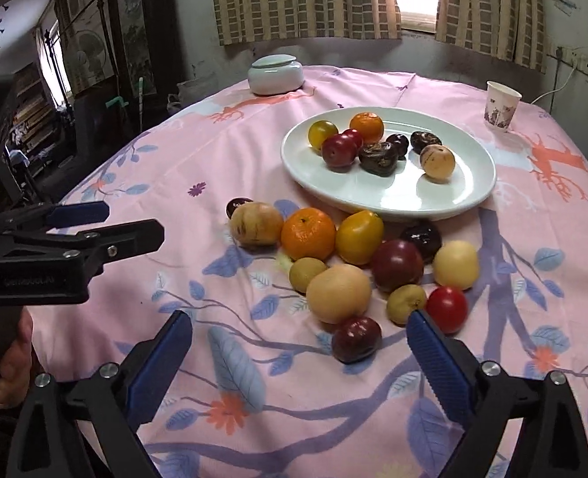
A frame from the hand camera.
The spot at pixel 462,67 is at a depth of 81.3 centimeters.
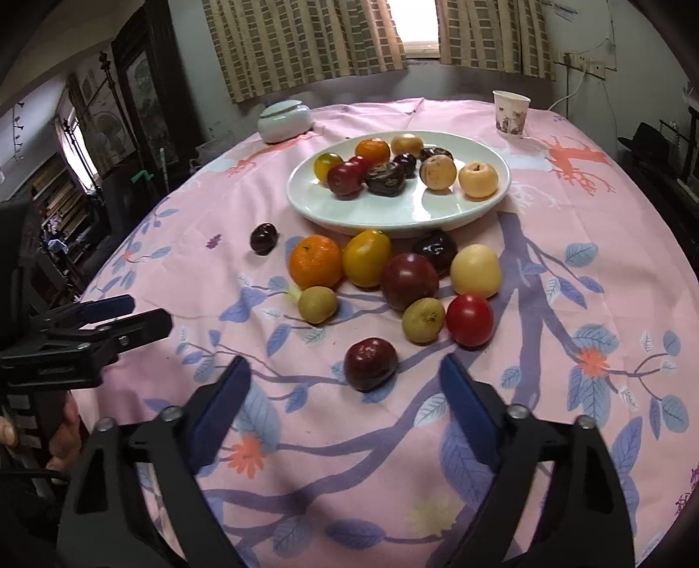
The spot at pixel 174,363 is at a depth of 19.0 centimeters.
